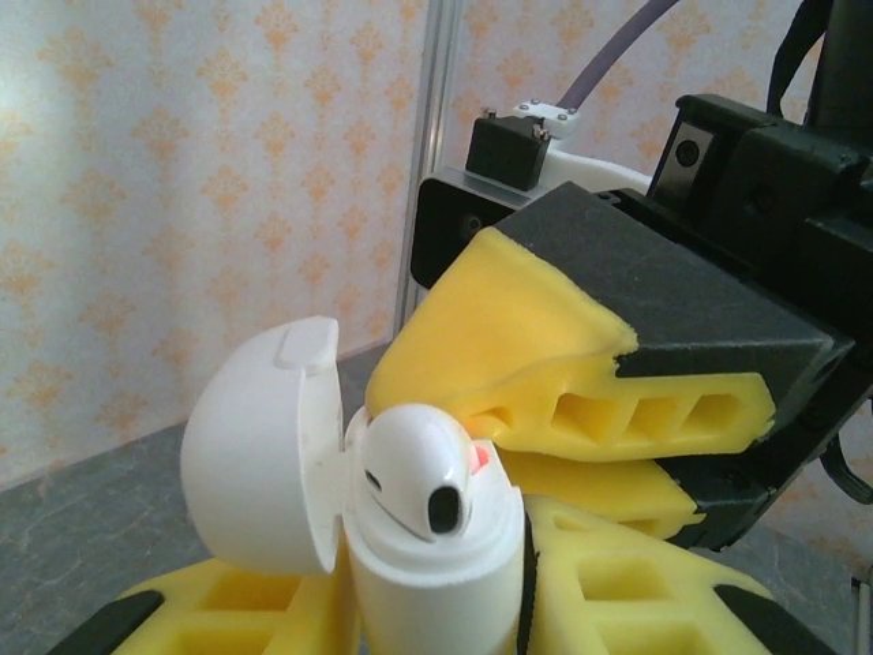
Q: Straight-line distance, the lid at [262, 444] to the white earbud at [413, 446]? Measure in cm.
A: 1.6
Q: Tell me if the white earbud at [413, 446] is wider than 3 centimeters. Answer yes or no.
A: No
